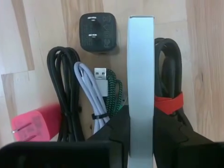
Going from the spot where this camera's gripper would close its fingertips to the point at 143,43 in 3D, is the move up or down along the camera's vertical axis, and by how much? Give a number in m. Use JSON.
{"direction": "up", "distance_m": 0.041}

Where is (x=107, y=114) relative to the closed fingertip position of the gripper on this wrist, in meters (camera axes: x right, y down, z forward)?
(-0.024, 0.011, 0.042)

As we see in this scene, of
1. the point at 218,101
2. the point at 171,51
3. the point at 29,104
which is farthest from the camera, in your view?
the point at 29,104

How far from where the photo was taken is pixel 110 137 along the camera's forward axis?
6.2cm

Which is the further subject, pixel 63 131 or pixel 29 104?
pixel 29 104

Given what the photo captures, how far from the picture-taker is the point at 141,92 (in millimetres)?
84

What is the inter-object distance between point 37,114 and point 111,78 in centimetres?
7.8

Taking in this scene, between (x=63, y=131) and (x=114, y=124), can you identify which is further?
(x=63, y=131)

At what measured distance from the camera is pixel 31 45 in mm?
184

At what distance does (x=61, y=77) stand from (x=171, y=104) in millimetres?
115

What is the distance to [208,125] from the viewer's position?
0.160 metres

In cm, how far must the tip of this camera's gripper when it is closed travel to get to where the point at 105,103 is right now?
5.2

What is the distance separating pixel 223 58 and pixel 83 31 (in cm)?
14.7

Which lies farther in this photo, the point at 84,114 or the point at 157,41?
the point at 84,114

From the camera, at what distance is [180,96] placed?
5.45 inches

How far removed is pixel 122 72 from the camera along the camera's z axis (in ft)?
0.559

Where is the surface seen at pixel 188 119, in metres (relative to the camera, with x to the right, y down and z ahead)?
(0.086, 0.040, 0.163)

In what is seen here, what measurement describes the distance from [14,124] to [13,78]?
0.064m

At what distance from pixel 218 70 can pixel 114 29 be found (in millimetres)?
120

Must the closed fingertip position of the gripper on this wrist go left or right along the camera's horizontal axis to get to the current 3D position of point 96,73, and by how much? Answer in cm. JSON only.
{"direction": "left", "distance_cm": 3.5}

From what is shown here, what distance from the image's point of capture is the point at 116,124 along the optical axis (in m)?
0.075

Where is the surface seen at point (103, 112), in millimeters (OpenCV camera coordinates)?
(-8, 27, 147)

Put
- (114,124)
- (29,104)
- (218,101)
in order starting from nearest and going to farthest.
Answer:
1. (114,124)
2. (218,101)
3. (29,104)

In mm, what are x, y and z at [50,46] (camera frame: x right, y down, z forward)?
(-71, -43, 181)

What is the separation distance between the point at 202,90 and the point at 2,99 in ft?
0.775

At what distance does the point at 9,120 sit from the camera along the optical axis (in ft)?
0.644

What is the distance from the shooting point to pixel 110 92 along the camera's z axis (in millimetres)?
156
